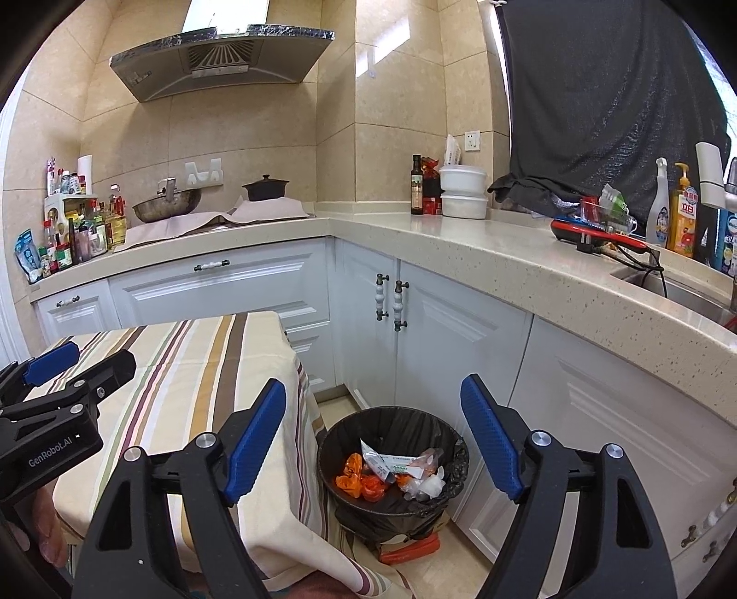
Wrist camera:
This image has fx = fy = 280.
| the point at x=366, y=263 range from camera (cm) | 76.1 |
| the point at x=429, y=440 range from camera (cm) | 53.3 |
| the point at x=166, y=362 range from camera (cm) | 41.2 |
| the point at x=562, y=260 range from camera (cm) | 32.4 |
| the point at x=370, y=182 range from camera (cm) | 100.1 |
